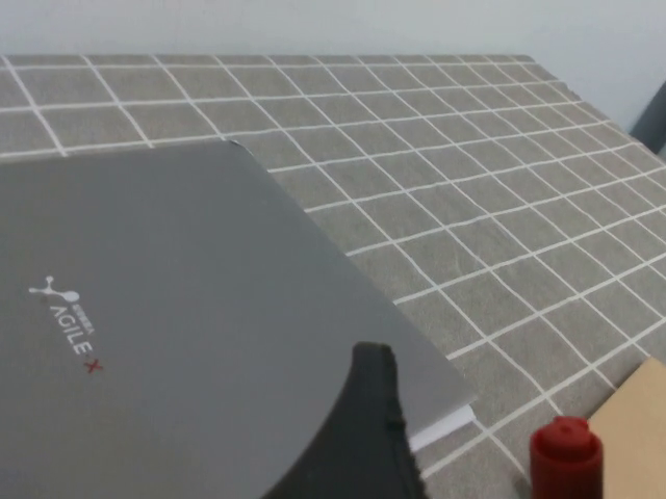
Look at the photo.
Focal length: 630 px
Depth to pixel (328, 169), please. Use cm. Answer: 40.1 cm
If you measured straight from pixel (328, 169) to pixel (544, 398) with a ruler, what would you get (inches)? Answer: 7.4 in
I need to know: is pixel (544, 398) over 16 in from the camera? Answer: no
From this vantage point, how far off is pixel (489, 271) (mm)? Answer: 374 mm
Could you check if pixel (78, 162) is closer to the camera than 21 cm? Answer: no
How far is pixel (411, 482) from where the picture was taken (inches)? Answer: 2.8 in
